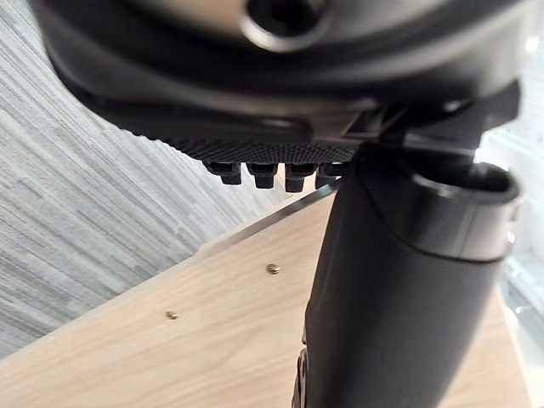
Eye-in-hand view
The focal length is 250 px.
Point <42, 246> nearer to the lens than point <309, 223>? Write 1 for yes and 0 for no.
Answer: 0
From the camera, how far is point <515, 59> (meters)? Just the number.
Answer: 0.040
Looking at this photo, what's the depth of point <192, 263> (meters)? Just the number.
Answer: 0.177
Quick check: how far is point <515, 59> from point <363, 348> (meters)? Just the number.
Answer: 0.060
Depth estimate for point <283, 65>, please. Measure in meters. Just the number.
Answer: 0.042
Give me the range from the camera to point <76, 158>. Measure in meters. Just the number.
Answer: 0.822
